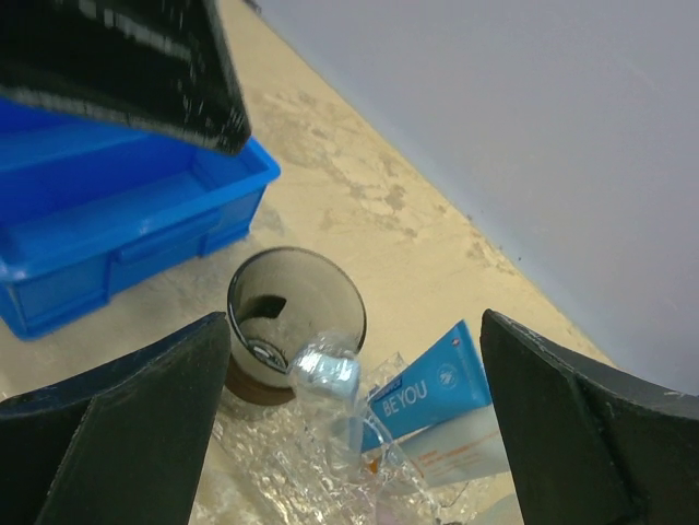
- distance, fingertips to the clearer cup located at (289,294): 14.4 cm.
